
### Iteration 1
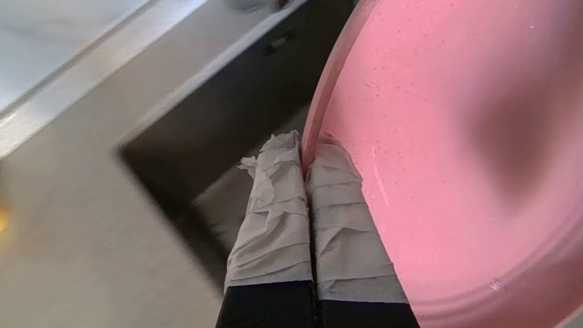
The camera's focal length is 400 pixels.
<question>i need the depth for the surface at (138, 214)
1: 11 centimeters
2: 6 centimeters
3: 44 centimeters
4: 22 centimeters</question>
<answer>3</answer>
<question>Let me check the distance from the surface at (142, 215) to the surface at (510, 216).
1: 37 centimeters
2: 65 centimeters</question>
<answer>1</answer>
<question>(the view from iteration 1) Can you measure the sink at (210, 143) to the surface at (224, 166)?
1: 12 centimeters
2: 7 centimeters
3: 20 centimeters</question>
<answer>2</answer>
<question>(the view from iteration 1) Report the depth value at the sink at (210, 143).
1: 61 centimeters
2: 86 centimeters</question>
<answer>1</answer>

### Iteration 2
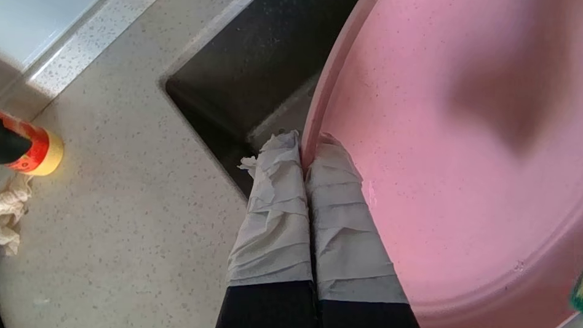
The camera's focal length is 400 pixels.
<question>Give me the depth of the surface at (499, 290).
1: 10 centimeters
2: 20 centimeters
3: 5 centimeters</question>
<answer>2</answer>
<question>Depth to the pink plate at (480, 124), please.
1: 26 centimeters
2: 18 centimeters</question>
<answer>2</answer>

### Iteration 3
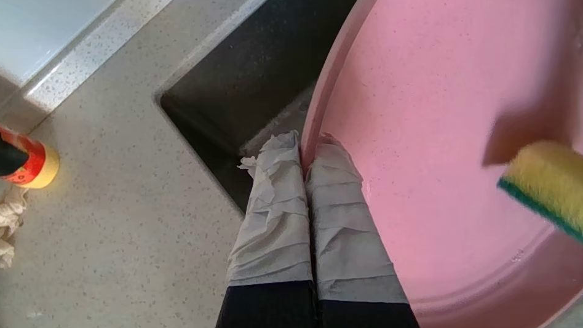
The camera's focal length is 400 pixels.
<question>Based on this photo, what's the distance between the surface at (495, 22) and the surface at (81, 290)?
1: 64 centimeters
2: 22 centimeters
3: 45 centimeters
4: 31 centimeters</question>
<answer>3</answer>
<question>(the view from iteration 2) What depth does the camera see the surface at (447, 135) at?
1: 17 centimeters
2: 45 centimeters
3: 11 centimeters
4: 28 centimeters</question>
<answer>1</answer>

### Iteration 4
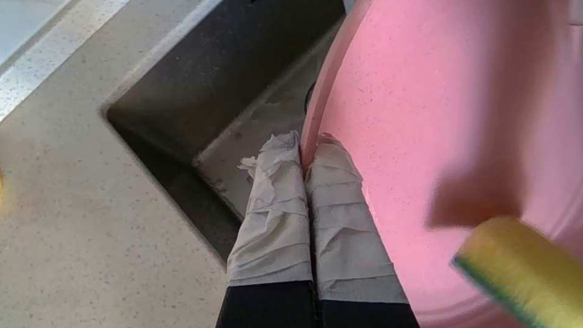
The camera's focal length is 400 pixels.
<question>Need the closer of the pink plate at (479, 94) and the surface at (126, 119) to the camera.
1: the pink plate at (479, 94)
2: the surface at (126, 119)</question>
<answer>1</answer>
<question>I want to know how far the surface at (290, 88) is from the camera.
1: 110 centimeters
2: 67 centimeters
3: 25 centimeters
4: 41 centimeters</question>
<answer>2</answer>
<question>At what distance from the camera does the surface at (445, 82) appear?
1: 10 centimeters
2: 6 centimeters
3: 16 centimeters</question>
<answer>3</answer>
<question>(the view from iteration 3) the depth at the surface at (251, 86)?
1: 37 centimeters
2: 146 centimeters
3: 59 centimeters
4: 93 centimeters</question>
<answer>3</answer>

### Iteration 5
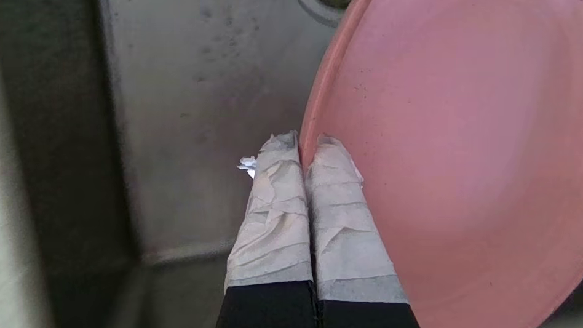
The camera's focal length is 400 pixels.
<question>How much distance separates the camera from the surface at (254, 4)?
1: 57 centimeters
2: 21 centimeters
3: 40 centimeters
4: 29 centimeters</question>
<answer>3</answer>
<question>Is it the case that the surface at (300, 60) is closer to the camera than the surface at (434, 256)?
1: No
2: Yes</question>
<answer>1</answer>
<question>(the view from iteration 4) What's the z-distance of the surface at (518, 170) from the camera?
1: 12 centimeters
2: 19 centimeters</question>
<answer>2</answer>
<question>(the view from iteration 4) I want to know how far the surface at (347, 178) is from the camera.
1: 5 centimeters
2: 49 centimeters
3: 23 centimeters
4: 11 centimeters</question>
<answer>4</answer>

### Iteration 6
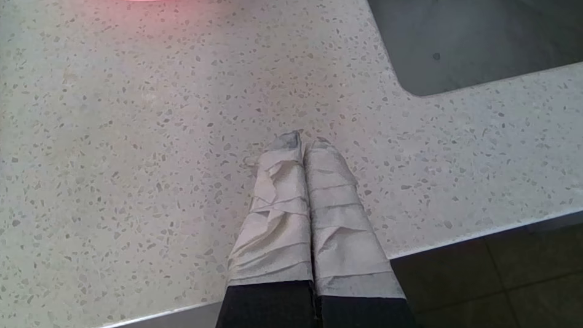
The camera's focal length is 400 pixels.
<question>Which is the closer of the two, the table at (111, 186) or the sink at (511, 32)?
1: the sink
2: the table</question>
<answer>2</answer>
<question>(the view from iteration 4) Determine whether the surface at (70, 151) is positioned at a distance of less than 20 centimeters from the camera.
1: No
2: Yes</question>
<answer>1</answer>
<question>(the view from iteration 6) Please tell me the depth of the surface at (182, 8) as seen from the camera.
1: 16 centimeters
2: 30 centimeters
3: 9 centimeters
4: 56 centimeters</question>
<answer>2</answer>
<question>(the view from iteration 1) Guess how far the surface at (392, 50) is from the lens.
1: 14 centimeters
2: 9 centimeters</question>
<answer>1</answer>
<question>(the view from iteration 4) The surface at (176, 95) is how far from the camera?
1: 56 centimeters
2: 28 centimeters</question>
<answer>1</answer>
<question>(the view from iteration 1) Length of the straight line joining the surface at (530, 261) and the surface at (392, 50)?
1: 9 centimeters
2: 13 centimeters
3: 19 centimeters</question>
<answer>2</answer>
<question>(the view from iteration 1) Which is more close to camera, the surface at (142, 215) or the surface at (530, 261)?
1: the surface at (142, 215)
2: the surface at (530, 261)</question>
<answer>2</answer>
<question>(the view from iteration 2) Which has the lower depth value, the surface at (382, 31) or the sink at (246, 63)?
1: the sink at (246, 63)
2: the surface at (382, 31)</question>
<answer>2</answer>
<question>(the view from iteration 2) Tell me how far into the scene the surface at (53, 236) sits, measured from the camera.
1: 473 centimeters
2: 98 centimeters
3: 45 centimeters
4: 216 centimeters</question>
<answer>3</answer>
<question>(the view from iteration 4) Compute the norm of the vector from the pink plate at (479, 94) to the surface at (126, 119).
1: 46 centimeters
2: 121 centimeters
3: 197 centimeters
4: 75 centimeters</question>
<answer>1</answer>
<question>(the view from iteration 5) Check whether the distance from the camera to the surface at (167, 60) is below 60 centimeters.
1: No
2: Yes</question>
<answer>2</answer>
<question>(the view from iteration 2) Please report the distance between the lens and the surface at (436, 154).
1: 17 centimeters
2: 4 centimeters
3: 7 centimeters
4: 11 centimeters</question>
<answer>1</answer>
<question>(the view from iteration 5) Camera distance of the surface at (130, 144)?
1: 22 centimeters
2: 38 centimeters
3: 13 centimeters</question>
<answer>2</answer>
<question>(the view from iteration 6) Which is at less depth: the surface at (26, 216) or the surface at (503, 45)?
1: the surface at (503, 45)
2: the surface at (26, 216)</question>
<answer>2</answer>
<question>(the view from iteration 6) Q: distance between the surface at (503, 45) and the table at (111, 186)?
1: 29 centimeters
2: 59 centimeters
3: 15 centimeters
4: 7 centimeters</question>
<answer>1</answer>
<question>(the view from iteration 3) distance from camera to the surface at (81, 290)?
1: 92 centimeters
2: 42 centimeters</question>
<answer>2</answer>
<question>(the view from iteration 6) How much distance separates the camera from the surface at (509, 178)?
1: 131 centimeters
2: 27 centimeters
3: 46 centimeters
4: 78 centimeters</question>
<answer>2</answer>
